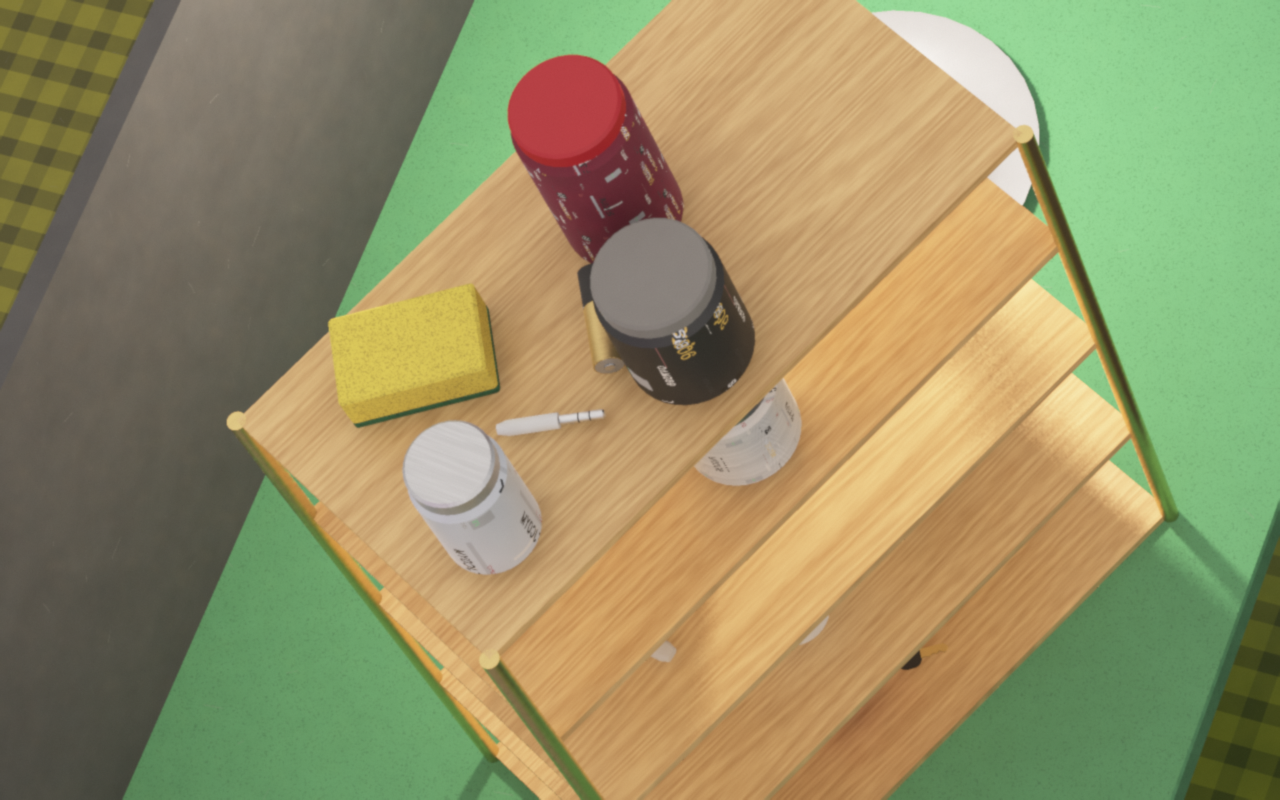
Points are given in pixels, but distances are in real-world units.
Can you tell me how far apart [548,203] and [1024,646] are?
69.1cm

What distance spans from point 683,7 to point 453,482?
1.340ft

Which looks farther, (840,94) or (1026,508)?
(1026,508)

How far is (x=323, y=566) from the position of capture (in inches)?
147.54

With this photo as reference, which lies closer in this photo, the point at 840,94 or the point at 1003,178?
the point at 840,94

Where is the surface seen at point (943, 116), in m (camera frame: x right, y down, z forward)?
(0.193, -0.181, 3.086)

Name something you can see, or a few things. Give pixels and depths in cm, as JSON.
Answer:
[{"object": "jar", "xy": [589, 151], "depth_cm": 296.6}]

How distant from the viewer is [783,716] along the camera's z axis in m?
3.42

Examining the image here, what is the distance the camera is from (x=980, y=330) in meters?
3.35

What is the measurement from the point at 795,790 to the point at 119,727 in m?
0.52

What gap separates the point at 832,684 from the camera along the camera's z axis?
3424 millimetres

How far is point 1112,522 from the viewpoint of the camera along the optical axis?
3.58m

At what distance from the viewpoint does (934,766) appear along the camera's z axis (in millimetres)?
3546

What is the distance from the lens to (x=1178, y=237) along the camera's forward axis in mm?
3682

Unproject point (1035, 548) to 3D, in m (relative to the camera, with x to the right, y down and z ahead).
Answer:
(0.293, 0.110, 3.592)

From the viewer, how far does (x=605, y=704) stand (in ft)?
10.82

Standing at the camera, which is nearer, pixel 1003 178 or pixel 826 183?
pixel 826 183

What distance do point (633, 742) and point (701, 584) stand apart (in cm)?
17.5
